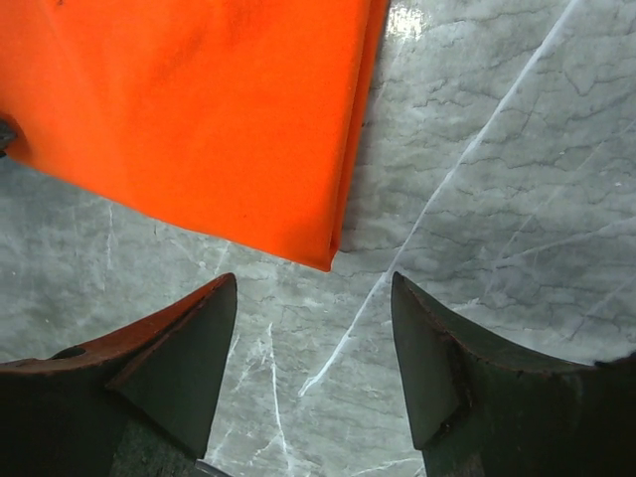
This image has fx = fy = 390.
The horizontal offset in the image from the tool tip to the orange cloth @ 211,114 is 4.1 centimetres left.
For the fingertips to be even with the orange cloth @ 211,114, the arm must advance 5.6 centimetres.
